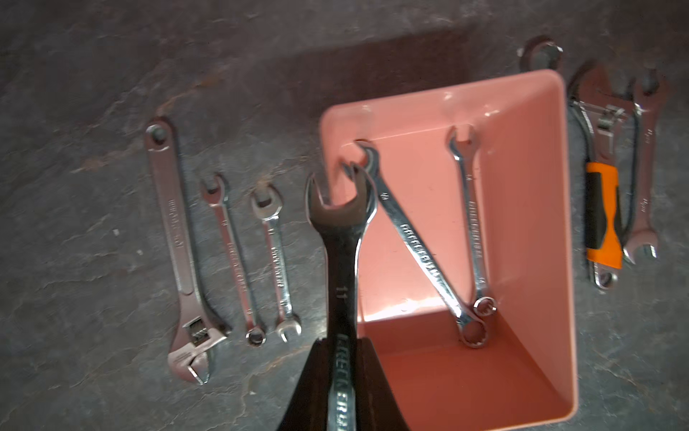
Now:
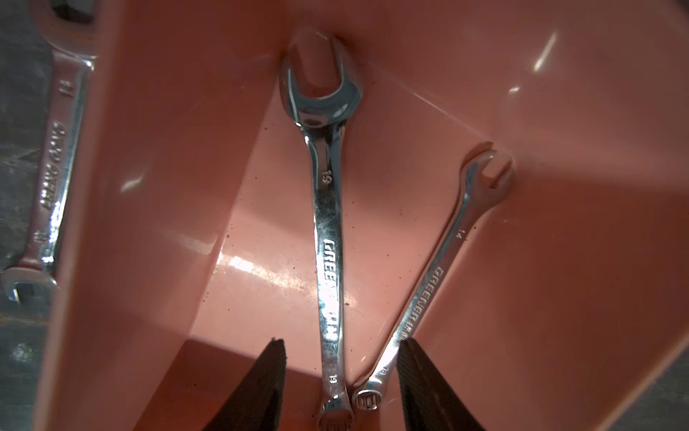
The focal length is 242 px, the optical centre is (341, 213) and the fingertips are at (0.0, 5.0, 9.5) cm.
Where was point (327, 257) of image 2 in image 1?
[408, 233]
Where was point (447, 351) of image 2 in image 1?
[507, 242]
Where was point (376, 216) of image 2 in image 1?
[419, 198]
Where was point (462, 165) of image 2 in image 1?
[445, 145]
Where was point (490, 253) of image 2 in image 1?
[494, 175]
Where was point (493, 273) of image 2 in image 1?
[501, 183]
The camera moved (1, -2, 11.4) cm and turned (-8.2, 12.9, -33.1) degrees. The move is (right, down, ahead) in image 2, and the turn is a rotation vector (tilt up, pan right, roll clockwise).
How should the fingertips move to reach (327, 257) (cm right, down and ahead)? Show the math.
Match in image 1: (408, 233)
Lens distortion: small
Without the rotation = (408, 233) rotated by (8.2, -12.9, 33.1) degrees = (343, 217)
Disparity in y = 217 - 257 = -40 px
Pixels from centre = 217 - 213 = 4 px
Depth = (focal length * move down - pixels from centre * move ahead) / disparity = (242 * (-2) - 4 * 11.4) / (-40) = (-484 - 45.6) / (-40) = -529.6 / (-40) = 13.2 cm
Right of the camera: about -0.8 cm
Down from the camera: about 2.2 cm
Offset = (right, down, depth) - fingertips = (-0.8, 2.2, 13.2) - (0.0, 5.0, 9.5) = (-0.8, -2.8, 3.7) cm
Would the fingertips close on that exact spot? no
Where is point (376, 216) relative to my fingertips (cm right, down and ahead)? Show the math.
Match in image 1: (419, 198)
Lens distortion: small
Without the rotation = (419, 198) rotated by (8.2, -12.9, 33.1) degrees = (370, 195)
Disparity in y = 195 - 216 = -21 px
Pixels from centre = 195 - 213 = -18 px
Depth = (focal length * move down - pixels from centre * move ahead) / disparity = (242 * (-2) - (-18) * 11.4) / (-21) = (-484 - (-205.2)) / (-21) = -278.8 / (-21) = 13.3 cm
Right of the camera = (x - centre x) * depth / focal length = (376 - 341) * 13.3 / 242 = 1.9 cm
Down from the camera = (y - centre y) * depth / focal length = (216 - 213) * 13.3 / 242 = 0.2 cm
Offset = (right, down, depth) - fingertips = (1.9, 0.2, 13.3) - (0.0, 5.0, 9.5) = (1.9, -4.8, 3.8) cm
Would the fingertips close on that exact spot? no
